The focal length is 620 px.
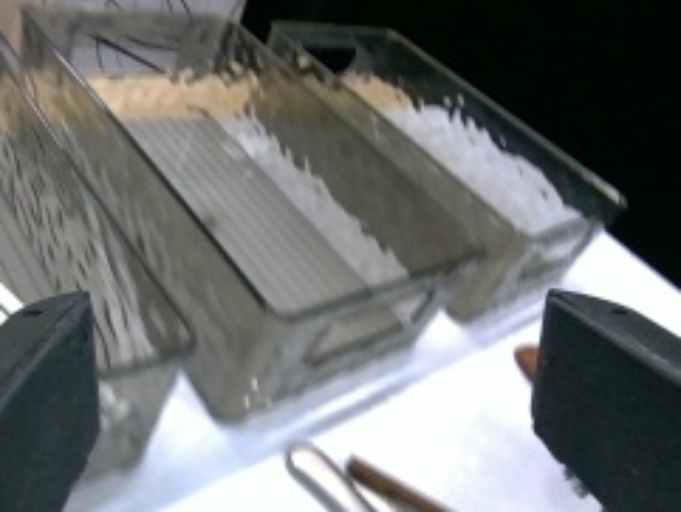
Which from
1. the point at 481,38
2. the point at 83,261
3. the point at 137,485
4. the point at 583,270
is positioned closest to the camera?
the point at 137,485

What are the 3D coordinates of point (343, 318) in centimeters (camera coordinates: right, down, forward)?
(0.1, 2.7, 26.6)

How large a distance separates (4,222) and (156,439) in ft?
0.485

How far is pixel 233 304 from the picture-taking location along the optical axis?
0.247m

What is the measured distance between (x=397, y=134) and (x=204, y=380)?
0.719 feet

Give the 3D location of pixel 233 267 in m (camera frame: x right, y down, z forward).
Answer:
(-0.043, 0.005, 0.243)

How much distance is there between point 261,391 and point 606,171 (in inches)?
43.22

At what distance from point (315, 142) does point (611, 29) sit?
948 mm

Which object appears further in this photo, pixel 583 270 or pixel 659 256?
pixel 659 256

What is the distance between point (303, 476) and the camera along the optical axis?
0.271 meters

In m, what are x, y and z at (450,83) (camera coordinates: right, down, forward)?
(0.093, -0.148, 0.552)

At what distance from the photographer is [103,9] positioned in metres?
0.375

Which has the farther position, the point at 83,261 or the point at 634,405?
the point at 83,261

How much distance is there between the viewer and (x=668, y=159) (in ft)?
3.773

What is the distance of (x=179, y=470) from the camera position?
24.9cm

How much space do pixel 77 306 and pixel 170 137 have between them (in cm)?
36.6

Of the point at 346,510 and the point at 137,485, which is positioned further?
the point at 346,510

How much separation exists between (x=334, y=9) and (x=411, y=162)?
119.4 cm

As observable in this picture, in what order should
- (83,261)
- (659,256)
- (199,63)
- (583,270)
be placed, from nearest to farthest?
1. (83,261)
2. (199,63)
3. (583,270)
4. (659,256)

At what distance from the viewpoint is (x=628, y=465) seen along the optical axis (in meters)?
0.084

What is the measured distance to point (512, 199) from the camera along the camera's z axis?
0.529 meters

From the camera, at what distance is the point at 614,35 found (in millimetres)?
1156

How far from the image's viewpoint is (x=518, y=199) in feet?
1.728
